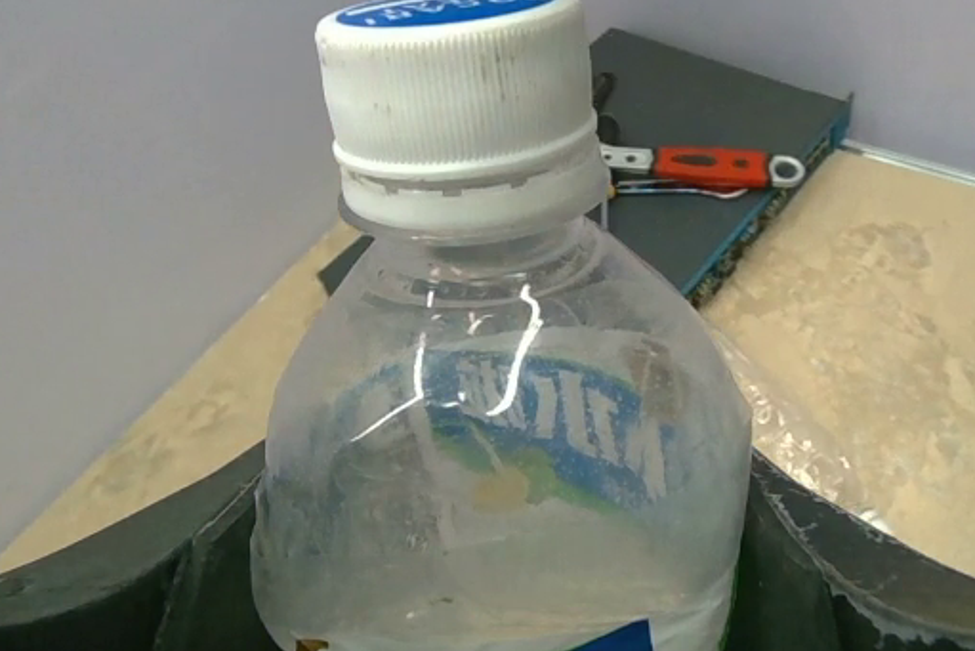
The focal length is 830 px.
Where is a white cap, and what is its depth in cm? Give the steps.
Location: (453, 65)
Edges: (334, 132), (590, 93)
Apparent size = √((590 - 334)² + (132 - 93)²) = 259 px
Real size ≈ 2.8 cm
Depth = focal length × real size / apparent size = 830 × 2.8 / 259 = 9.0 cm
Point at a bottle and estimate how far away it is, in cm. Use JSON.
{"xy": [502, 491], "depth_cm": 9.1}
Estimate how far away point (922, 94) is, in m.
0.784
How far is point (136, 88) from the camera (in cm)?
63.3
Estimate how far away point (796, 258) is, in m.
0.731
